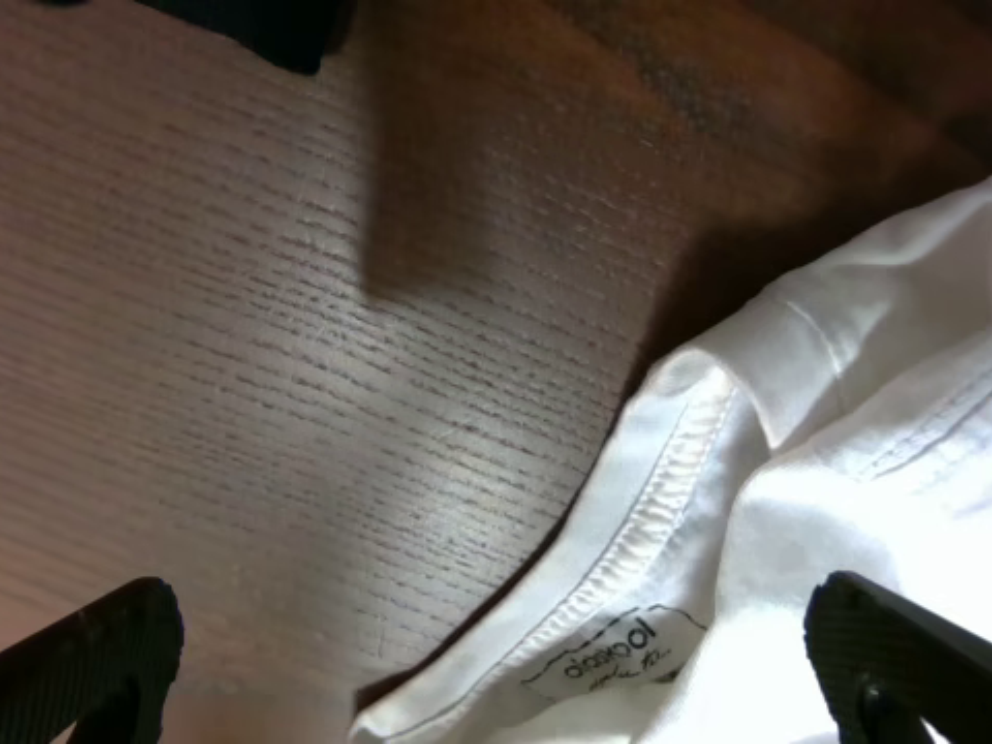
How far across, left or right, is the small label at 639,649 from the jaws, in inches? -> right by 1.5
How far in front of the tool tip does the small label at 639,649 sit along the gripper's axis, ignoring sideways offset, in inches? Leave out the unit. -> 2.1
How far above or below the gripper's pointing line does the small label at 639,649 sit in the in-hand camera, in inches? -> down by 2.7
